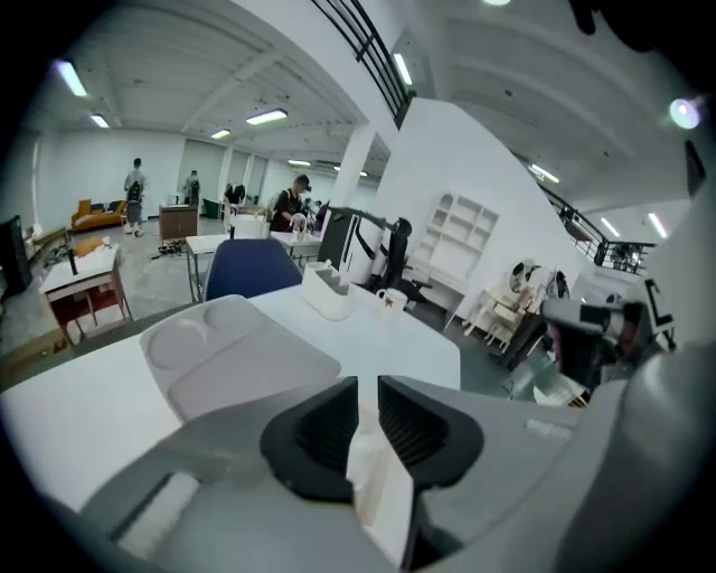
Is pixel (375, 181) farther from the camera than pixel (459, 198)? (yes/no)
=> yes
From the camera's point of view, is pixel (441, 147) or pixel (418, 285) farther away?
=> pixel (441, 147)
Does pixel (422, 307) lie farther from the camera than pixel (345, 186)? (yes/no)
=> yes
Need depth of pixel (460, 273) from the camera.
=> 2.5 m
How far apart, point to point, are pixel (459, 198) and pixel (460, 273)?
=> 1.2 m
